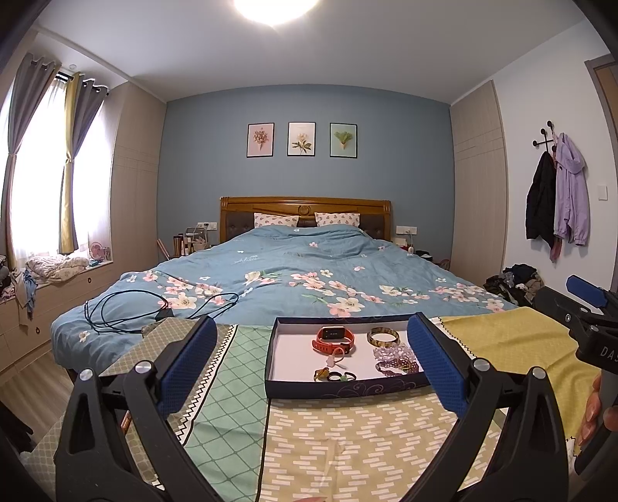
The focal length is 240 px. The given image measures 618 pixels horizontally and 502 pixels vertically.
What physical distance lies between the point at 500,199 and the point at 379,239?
131.2 centimetres

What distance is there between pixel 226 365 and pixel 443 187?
9.354ft

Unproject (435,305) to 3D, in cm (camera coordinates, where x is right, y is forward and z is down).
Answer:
(44.9, 76.6, 20.5)

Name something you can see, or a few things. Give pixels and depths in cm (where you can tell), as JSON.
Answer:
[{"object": "dark blue shallow box", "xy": [347, 388], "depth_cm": 25.7}, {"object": "gold bangle", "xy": [383, 336]}, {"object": "cloth", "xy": [347, 443], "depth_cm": 18.5}, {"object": "red smartwatch", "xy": [333, 338]}, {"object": "blue floral duvet", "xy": [293, 278], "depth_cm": 90.2}, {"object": "black cable", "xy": [154, 309]}]

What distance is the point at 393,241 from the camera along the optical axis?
2532 millimetres

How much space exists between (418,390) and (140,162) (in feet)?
9.774

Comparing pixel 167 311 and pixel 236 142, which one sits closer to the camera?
pixel 167 311

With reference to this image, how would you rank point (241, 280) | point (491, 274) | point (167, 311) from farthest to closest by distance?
point (491, 274) > point (241, 280) > point (167, 311)

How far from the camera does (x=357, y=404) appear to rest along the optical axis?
24.8cm

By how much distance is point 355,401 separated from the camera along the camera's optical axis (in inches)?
10.04

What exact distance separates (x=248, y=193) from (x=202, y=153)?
0.791 meters

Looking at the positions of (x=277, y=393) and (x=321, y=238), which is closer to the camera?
(x=277, y=393)

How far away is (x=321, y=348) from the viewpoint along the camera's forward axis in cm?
36.7

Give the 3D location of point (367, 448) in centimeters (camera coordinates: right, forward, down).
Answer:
(5.8, 17.6, 20.6)

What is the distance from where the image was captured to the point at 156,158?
92.02 inches

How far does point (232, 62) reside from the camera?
1710 millimetres

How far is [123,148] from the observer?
1.702 metres

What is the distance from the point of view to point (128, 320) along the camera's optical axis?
1.814ft
